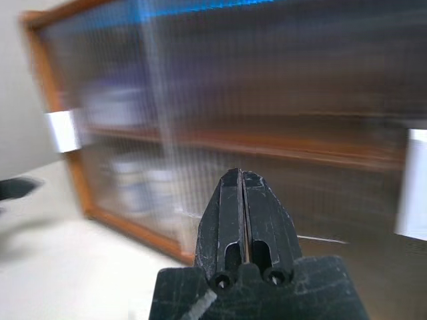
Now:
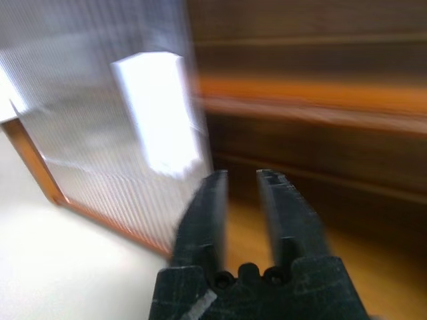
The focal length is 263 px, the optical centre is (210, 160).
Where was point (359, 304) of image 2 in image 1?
on the gripper
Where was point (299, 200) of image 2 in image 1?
on the gripper
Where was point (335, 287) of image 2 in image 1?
on the gripper
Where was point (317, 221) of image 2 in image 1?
on the gripper
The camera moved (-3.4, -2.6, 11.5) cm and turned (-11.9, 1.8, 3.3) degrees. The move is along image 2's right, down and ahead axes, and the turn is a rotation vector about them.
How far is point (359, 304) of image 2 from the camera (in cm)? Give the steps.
Same point in image 1: it moves with the camera, so can't triangulate
Depth by eye ~ 5.8 cm
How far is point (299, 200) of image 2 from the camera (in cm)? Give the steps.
Same point in image 1: it moves with the camera, so can't triangulate
Depth by eye ~ 8.9 cm
